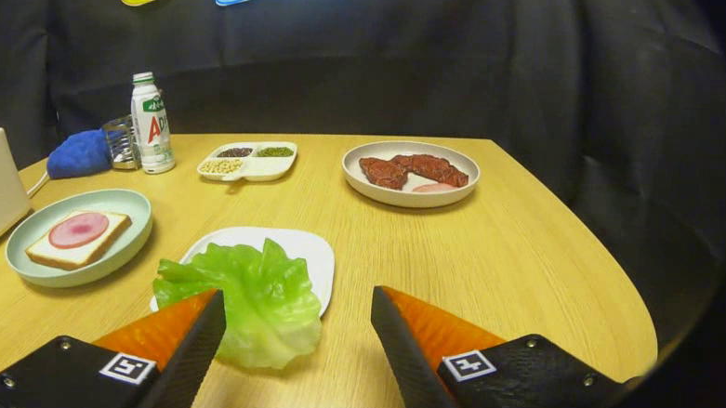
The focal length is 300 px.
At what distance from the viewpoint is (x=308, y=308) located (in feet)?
0.601

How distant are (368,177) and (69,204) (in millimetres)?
447

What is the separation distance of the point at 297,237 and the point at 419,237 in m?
0.130

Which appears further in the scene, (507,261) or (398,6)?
(398,6)

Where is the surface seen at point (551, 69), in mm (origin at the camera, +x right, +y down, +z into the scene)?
(435, -310, 508)

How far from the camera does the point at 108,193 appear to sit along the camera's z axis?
1.034ft

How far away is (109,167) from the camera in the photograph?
45.5 centimetres

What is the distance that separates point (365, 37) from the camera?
1.791 feet

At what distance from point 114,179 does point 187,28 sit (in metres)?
0.465

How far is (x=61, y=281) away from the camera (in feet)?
0.541

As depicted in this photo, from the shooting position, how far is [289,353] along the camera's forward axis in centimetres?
15.5

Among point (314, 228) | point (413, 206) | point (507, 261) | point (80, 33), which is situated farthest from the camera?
point (80, 33)

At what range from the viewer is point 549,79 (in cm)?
52.3

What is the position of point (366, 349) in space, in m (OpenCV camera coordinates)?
(0.007, 0.113, 0.185)

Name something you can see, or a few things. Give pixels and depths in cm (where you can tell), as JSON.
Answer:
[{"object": "pale green plate", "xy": [26, 267]}, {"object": "glass", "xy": [121, 142]}, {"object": "white bottle", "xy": [151, 123], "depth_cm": 41.2}, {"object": "blue cloth", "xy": [78, 154], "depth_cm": 39.4}, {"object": "white tray", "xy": [312, 254]}, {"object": "wooden table", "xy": [517, 264], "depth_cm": 27.4}]

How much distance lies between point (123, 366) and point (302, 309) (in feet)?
0.427

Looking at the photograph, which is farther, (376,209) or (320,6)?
(320,6)

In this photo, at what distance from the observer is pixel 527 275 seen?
25.7 centimetres
